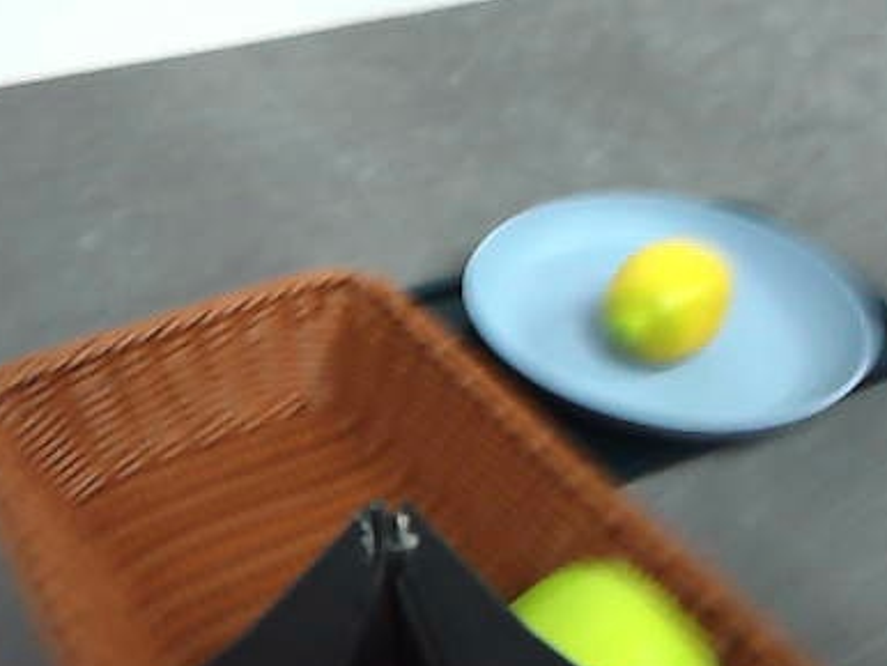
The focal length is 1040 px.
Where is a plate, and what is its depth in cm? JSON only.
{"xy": [784, 354], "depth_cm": 53.3}
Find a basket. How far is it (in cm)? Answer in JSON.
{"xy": [166, 444], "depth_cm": 45.7}
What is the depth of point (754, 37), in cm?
88.6
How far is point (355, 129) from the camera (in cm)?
73.3
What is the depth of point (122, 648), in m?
0.35
